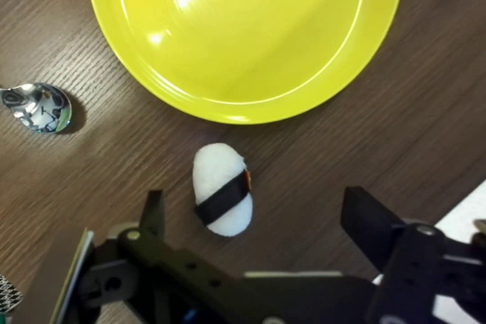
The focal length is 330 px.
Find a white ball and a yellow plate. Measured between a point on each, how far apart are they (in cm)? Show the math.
White ball: pixel (218, 168), depth ≈ 18.7 cm
Yellow plate: pixel (243, 110), depth ≈ 20.1 cm
Offset in the image plane ≈ 3.9 cm
Depth offset = 20.1 − 18.7 = 1.4 cm
Total distance = √(offset in the image plane² + depth offset²) = √(3.9² + 1.4²) = 4.1 cm
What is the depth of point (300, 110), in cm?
19.6
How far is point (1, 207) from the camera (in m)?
0.212
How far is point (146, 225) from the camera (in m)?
0.125
